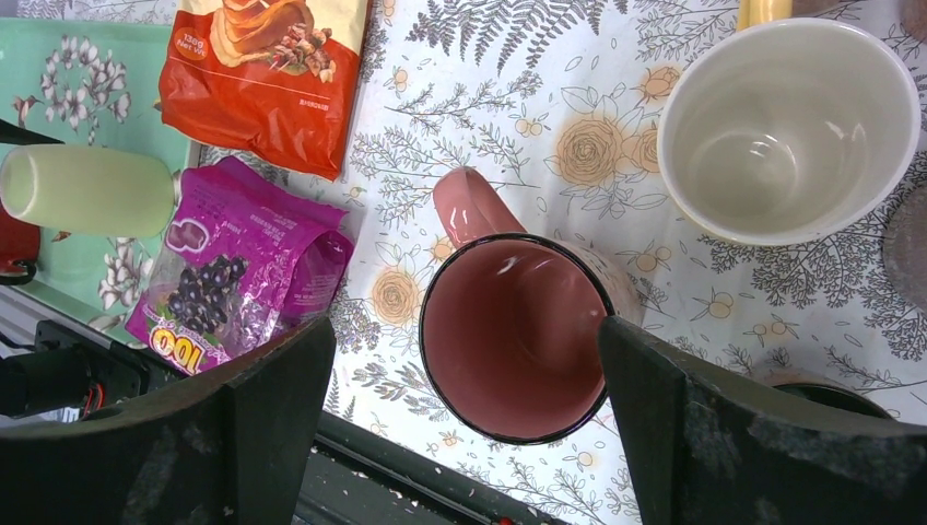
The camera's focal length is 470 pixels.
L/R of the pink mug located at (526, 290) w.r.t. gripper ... Right
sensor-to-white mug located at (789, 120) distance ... 24 cm
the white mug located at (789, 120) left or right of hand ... Right
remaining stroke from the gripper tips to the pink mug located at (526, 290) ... 10 cm
